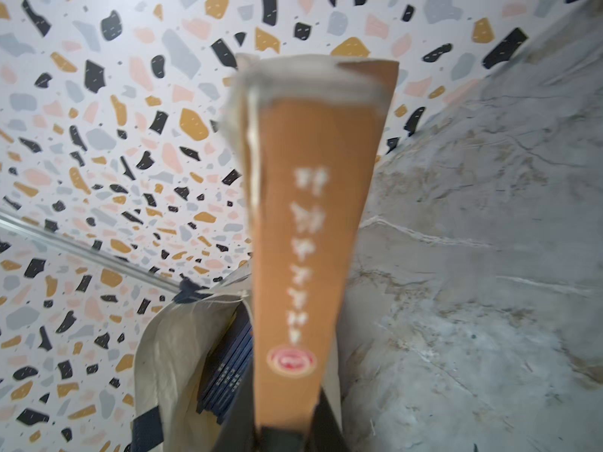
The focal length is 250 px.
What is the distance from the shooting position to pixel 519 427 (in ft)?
0.784

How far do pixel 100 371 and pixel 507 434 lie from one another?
2.892ft

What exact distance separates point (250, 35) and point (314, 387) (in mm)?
483

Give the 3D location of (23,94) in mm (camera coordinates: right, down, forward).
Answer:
(-543, -239, 446)

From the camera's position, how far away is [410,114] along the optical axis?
0.502 metres

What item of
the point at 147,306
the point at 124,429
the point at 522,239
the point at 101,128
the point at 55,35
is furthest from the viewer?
the point at 147,306

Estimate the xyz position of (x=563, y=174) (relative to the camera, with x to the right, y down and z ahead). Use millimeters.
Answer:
(283, -52, 300)

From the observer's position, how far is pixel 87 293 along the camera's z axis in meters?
0.715

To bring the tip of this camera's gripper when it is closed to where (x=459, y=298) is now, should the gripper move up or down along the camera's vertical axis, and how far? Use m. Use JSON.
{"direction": "down", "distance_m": 0.029}

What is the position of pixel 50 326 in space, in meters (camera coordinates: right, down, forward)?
(-0.681, 0.254, 0.630)

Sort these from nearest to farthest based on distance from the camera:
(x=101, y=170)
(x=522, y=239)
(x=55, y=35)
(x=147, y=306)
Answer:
(x=522, y=239) → (x=55, y=35) → (x=101, y=170) → (x=147, y=306)

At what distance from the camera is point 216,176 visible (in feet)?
1.946

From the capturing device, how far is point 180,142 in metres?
0.529

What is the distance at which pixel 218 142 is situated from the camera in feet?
1.748

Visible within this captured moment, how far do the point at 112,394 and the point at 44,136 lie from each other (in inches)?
25.23

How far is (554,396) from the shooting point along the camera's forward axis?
23.3cm

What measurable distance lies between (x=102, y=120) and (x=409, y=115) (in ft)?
2.022

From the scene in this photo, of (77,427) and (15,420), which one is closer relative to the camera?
(15,420)

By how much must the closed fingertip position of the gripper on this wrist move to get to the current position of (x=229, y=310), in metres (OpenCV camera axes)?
(-0.130, 0.099, 0.377)

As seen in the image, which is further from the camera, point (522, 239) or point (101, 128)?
point (101, 128)

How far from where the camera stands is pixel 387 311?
37.4cm

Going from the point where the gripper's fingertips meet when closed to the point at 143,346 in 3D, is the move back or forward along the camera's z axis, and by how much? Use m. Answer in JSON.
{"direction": "forward", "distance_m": 0.196}

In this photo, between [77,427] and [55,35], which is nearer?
[55,35]

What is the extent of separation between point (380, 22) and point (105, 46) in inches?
17.95

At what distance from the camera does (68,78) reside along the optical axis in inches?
17.05

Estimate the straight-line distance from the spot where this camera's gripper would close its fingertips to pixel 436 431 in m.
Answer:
0.276

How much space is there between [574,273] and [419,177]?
0.734 feet
